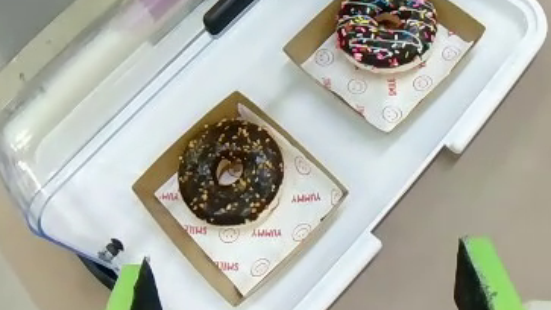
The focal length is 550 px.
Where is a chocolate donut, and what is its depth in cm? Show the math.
Position in the image: (225, 143)
Opposite edges: (230, 119), (230, 225)
Apparent size = 225 - 119 = 106 px
Actual size: about 9.3 cm
Distance = focal length * actual size / apparent size = 550 * 9.3 / 106 = 48.3 cm
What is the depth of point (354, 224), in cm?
44.2
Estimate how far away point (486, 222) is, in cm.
43.8
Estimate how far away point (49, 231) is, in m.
0.32
